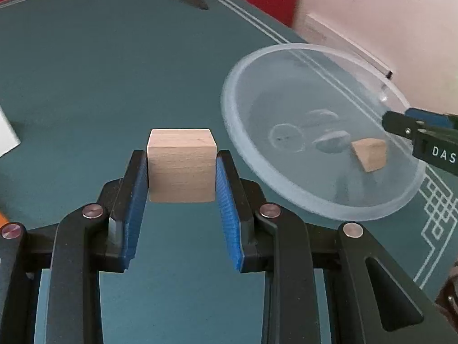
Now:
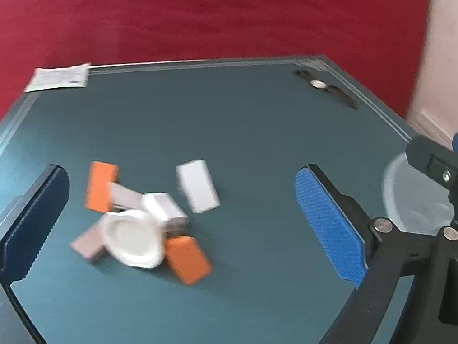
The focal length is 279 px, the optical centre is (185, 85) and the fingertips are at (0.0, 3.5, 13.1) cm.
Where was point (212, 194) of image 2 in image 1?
[10, 131]
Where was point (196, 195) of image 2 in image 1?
out of view
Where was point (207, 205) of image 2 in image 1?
[7, 146]
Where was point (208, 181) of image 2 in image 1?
[2, 117]
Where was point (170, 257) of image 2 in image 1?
out of view
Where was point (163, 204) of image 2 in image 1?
out of view
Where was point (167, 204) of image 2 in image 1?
out of view
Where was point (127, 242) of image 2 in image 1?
out of view
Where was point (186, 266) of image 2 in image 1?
out of view
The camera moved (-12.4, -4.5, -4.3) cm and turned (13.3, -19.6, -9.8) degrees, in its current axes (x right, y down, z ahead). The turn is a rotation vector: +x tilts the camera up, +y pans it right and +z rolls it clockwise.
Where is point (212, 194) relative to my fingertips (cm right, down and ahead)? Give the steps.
Same point in image 1: (10, 131)
Lens distortion: too large to triangulate
Depth ≈ 30.5 cm
Right of the camera ≈ 3.2 cm
Down from the camera ≈ 12.5 cm
Offset = (right, down, depth) - fingertips = (3.2, 12.5, 30.5) - (0.0, 3.5, 13.1) = (3.2, 9.0, 17.4) cm
Between the fingers? no
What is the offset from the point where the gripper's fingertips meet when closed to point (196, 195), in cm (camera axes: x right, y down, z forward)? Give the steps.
Same point in image 1: out of view, so can't triangulate
Depth ≈ 30.0 cm
Right of the camera ≈ 1.3 cm
Down from the camera ≈ 12.5 cm
Offset = (right, down, depth) - fingertips = (1.3, 12.5, 30.0) - (0.0, 3.5, 13.1) = (1.3, 9.0, 16.9) cm
Between the fingers? no
